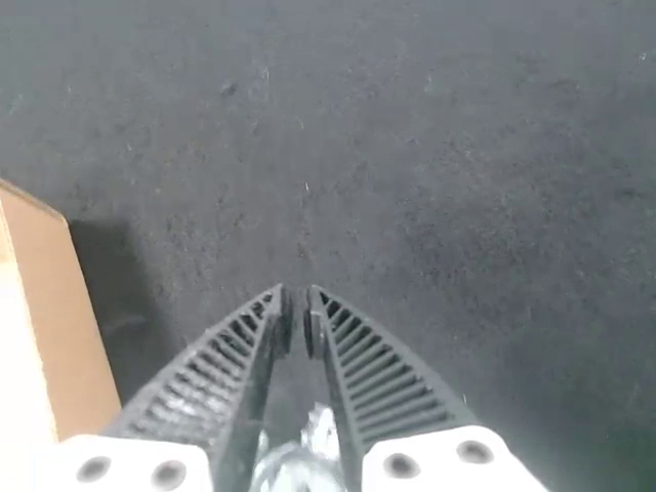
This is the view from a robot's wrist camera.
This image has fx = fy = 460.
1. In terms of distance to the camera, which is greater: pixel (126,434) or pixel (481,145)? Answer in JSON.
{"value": "pixel (481,145)"}
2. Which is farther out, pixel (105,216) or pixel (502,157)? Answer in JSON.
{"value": "pixel (105,216)"}
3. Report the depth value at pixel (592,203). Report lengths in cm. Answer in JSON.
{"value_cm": 19.6}
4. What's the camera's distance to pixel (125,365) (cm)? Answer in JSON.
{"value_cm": 21.6}
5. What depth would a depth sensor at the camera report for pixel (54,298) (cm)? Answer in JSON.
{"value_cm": 20.0}
